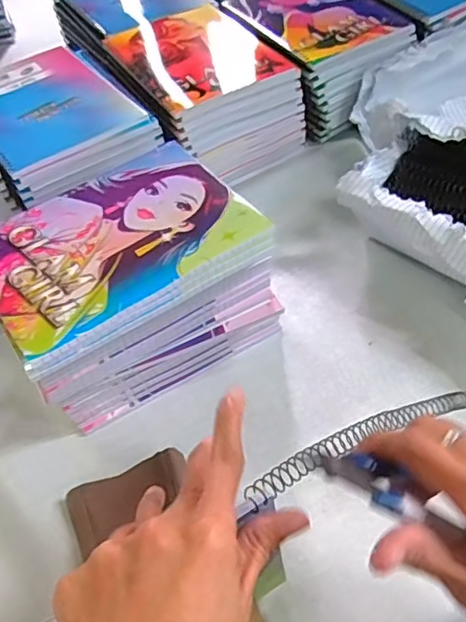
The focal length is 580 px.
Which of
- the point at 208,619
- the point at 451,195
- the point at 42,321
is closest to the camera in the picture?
the point at 208,619

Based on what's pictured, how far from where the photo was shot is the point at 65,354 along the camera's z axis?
392 mm

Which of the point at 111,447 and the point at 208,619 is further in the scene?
the point at 111,447

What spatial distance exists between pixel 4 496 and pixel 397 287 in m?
0.393

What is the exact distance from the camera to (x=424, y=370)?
493 mm

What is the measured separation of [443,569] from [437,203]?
385mm

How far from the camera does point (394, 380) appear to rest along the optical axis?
1.617ft

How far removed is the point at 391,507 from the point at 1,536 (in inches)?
12.47

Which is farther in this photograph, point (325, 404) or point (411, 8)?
point (411, 8)

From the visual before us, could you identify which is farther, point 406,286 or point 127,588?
point 406,286

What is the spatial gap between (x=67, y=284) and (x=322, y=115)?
366 mm

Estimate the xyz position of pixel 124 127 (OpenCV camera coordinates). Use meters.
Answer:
(-0.109, -0.188, 0.605)

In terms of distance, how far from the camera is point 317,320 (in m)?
0.547

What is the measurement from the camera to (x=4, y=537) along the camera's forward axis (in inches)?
17.26

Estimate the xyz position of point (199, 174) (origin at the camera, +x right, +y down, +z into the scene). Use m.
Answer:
(-0.027, -0.114, 0.490)

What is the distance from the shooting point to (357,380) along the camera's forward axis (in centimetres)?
49.9

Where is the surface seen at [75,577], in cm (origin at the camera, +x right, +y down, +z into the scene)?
(-6.3, 10.8, 23.6)

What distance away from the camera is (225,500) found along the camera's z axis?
250 millimetres

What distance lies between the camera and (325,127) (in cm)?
64.2

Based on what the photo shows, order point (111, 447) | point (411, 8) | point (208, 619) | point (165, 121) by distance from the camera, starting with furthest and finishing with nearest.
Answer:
point (411, 8)
point (165, 121)
point (111, 447)
point (208, 619)

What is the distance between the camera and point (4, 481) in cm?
47.1

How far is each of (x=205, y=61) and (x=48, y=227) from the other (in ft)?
1.020

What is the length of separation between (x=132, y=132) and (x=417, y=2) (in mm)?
405
